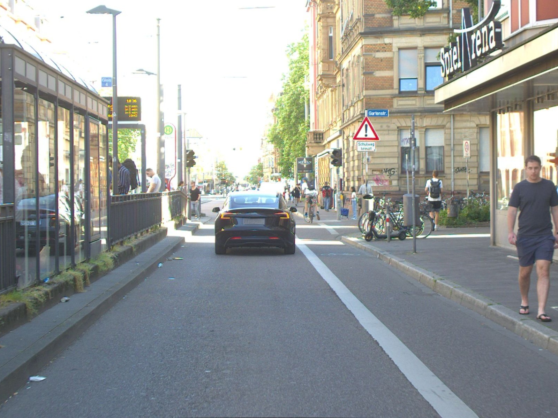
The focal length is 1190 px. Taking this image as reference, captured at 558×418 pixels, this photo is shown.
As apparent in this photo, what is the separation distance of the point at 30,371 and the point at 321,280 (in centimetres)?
1164

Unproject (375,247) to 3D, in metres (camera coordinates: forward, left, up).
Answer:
(29.71, -2.39, -0.95)

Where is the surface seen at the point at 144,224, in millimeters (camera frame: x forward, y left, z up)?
(24789, 2787, -323)

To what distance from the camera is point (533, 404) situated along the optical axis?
867 centimetres

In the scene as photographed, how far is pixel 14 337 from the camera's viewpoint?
35.2 feet

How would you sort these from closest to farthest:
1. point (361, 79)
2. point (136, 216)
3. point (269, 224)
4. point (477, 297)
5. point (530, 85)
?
point (477, 297), point (530, 85), point (136, 216), point (269, 224), point (361, 79)

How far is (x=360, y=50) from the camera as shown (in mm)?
60746

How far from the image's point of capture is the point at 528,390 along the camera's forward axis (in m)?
9.33

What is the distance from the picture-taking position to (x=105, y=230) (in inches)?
708

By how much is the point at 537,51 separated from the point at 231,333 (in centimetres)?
764

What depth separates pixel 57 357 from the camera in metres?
10.3

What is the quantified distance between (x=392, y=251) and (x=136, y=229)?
6479 millimetres

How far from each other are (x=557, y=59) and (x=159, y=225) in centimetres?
1352

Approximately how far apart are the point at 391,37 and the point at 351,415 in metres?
47.8

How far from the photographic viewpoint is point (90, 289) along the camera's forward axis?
50.4ft

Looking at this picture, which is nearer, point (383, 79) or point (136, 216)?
point (136, 216)

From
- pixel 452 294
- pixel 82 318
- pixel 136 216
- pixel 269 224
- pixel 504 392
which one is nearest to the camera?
pixel 504 392

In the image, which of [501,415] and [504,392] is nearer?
[501,415]

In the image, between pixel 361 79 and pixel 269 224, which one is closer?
pixel 269 224

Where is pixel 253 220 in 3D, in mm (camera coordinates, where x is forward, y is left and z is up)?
(25910, 553, -243)

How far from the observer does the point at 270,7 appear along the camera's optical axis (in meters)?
48.2

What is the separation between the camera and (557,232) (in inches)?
513

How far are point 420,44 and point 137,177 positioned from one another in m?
33.3
